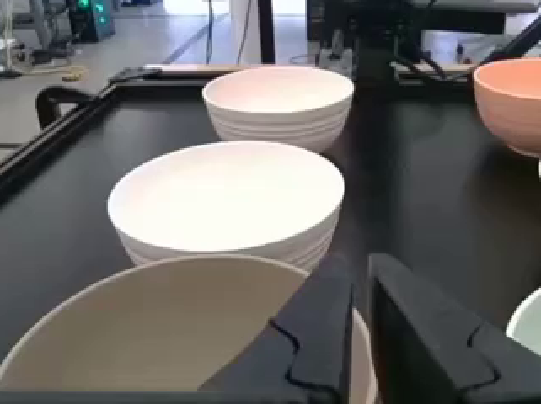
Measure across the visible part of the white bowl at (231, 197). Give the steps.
Actual size ≈ 14.8 cm
Opposite edges: (108, 202), (341, 199)
Size in the image = √((341 − 108)² + (202 − 199)²) = 233 px
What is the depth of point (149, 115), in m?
0.709
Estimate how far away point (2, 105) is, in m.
3.548
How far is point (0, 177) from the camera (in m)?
0.529
